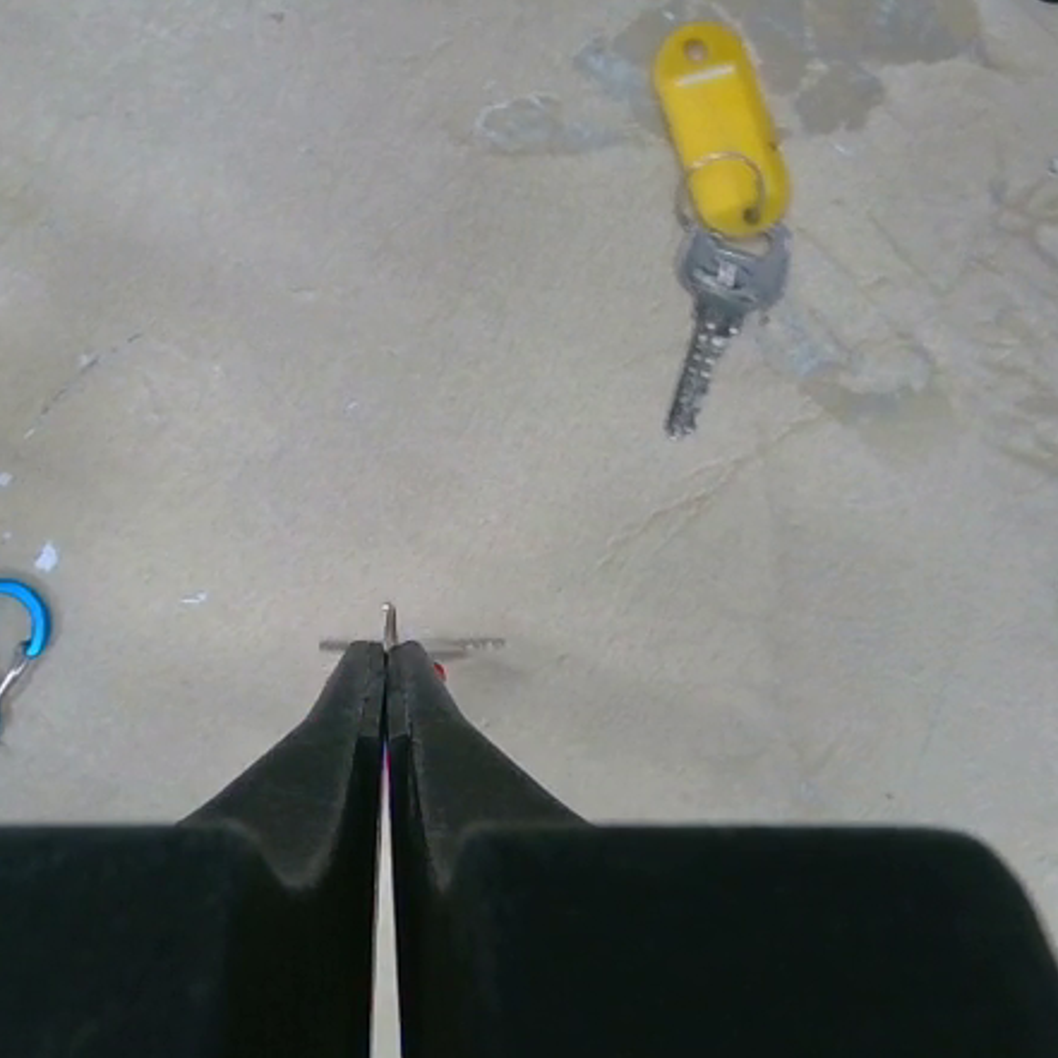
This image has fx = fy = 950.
Determine the physical width of the yellow key located at (737, 188). Give it in centimeters. Answer: 2.2
Give me a length estimate for the yellow key located at (737, 188). Give it in centimeters. Answer: 4.9
how far away is the yellow key located at (737, 188) from the camera in this shot
Give it in centimeters. Answer: 21.0
